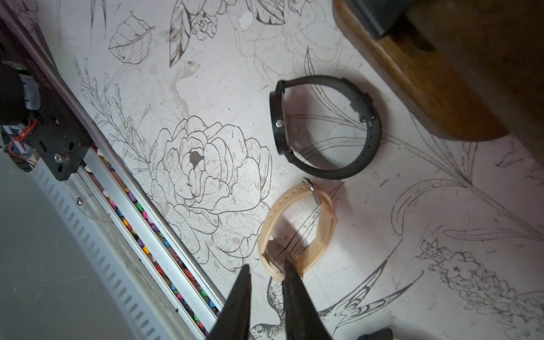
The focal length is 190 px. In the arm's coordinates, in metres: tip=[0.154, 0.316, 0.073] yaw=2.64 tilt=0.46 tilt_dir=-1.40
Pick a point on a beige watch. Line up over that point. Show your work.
Beige watch: at (325, 218)
Going straight down, the gripper lands at: (292, 223)
Gap right in the image ≈ 0.027 m
Gap up in the image ≈ 0.011 m
Image right, in the arm's axes = (cos(yaw), sin(yaw)) = (cos(2.64), sin(2.64)) = (-0.877, 0.481)
Image up, in the arm's axes = (-sin(yaw), cos(yaw)) = (-0.481, -0.877)
Move = gap right × image right + gap up × image up = 0.027 × (-0.877, 0.481) + 0.011 × (-0.481, -0.877) = (-0.029, 0.003) m
Goal = tip + move = (0.154, 0.316) + (-0.029, 0.003) = (0.125, 0.319) m
Distance to move = √((-0.029)² + 0.003²) = 0.029 m
Lined up before moving (within 0.02 m)? 0.029 ≥ 0.02, so no
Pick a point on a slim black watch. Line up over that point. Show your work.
Slim black watch: at (280, 127)
Going straight down, the gripper lands at: (292, 223)
Gap right in the image ≈ -0.001 m
Gap up in the image ≈ 0.070 m
Image right, in the arm's axes = (cos(yaw), sin(yaw)) = (cos(2.64), sin(2.64)) = (-0.877, 0.481)
Image up, in the arm's axes = (-sin(yaw), cos(yaw)) = (-0.481, -0.877)
Move = gap right × image right + gap up × image up = -0.001 × (-0.877, 0.481) + 0.070 × (-0.481, -0.877) = (-0.033, -0.062) m
Goal = tip + move = (0.154, 0.316) + (-0.033, -0.062) = (0.121, 0.254) m
Distance to move = √((-0.033)² + (-0.062)²) = 0.070 m
Lined up before moving (within 0.02 m)? 0.070 ≥ 0.02, so no
